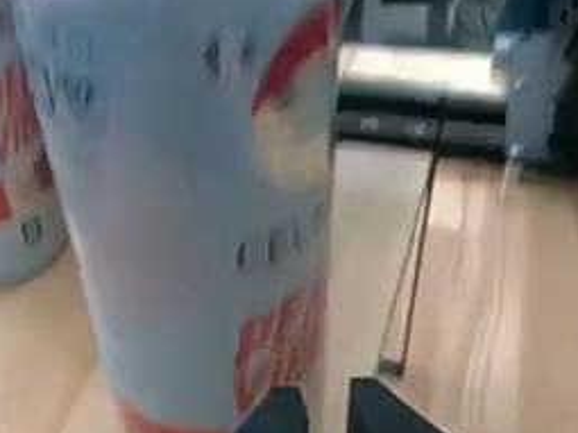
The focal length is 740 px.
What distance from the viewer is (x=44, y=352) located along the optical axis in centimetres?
24.5

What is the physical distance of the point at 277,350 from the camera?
153 millimetres

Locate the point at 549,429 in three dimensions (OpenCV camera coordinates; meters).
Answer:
(0.140, 0.115, 0.394)

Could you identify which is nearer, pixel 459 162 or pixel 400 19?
pixel 459 162

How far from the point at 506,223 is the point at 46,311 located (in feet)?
1.204

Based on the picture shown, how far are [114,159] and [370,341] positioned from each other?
0.151m

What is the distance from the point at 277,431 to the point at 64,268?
0.213 m

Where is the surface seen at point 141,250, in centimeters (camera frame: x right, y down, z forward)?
(-2.7, 0.6, 13.3)

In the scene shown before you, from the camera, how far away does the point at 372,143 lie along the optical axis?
0.625 meters

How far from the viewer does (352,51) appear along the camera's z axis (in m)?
0.750

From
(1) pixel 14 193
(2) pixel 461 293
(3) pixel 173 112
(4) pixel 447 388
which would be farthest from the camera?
(2) pixel 461 293

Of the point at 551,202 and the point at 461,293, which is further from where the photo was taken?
the point at 551,202

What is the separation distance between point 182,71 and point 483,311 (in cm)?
39.0

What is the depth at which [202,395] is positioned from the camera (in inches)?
6.05

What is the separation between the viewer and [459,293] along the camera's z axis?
48.1cm

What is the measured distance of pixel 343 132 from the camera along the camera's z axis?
2.052 feet

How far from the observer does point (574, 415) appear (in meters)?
0.401

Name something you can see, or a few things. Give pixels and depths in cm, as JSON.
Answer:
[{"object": "pale can", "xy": [189, 175], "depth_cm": 12.2}]
